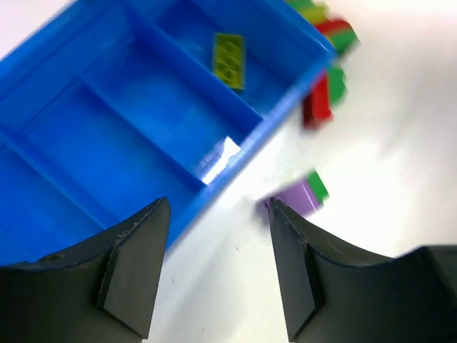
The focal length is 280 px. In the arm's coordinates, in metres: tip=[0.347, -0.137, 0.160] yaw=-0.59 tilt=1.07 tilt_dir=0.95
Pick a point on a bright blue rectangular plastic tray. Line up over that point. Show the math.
Bright blue rectangular plastic tray: at (119, 119)
Spot straight below the gripper: (216, 217)
Gap right in the picture: about -0.107 m
Gap up in the picture: about 0.105 m
Picture right, in the arm's axes = (cos(yaw), sin(yaw)) = (cos(-0.59), sin(-0.59)) = (0.831, -0.556)
Picture up, in the arm's axes = (-sin(yaw), cos(yaw)) = (0.556, 0.831)
Move = gap right * picture right + gap up * picture up = -0.107 * (0.831, -0.556) + 0.105 * (0.556, 0.831) = (-0.031, 0.147) m
Goal = tip + move = (0.347, -0.137) + (-0.031, 0.147) = (0.316, 0.010) m
Length of the move = sqrt((-0.031)^2 + 0.147^2) = 0.150 m
Lined up before moving (within 0.02 m)? 0.150 >= 0.02, so no
